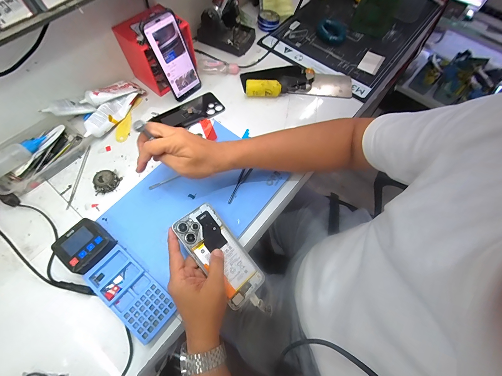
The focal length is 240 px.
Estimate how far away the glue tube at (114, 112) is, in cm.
51.7
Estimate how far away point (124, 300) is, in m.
0.375
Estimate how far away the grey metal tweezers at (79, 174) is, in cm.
47.4
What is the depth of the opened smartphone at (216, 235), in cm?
38.8
